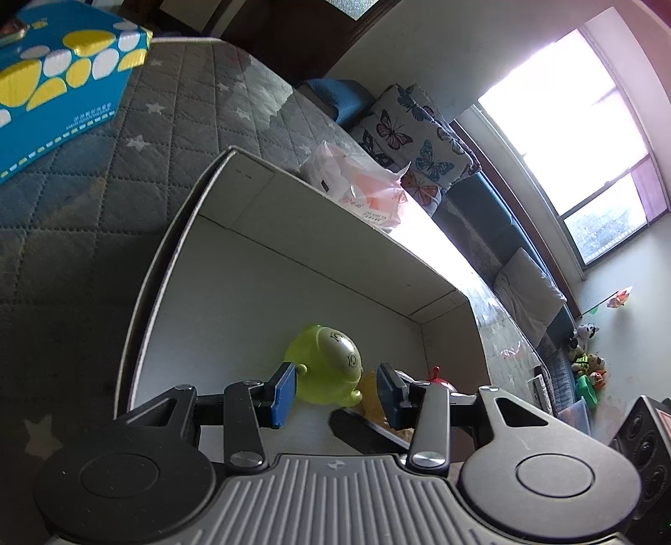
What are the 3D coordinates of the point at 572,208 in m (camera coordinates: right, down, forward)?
(2.152, -0.787, 2.229)

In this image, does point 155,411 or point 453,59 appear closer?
point 155,411

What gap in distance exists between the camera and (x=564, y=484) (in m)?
0.043

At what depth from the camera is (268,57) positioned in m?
1.733

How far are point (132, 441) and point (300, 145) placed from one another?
425mm

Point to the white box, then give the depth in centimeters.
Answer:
(319, 247), 26.2 centimeters

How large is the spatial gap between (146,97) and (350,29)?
1.954 metres

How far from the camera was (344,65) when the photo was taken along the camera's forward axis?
5.170ft

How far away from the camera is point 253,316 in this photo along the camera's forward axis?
218 mm

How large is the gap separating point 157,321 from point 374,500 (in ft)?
0.549

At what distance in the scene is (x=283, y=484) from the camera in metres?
0.054

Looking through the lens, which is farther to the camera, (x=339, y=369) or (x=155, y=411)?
(x=339, y=369)

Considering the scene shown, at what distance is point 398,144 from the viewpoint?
1442 millimetres

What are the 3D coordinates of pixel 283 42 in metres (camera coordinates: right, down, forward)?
(-0.387, -1.755, 1.643)

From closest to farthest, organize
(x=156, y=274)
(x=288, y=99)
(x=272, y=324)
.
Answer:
1. (x=156, y=274)
2. (x=272, y=324)
3. (x=288, y=99)

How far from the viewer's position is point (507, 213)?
175.6 centimetres

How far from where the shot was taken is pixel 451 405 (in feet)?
0.306

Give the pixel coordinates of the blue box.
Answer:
(55, 84)

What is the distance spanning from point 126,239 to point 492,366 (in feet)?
1.706
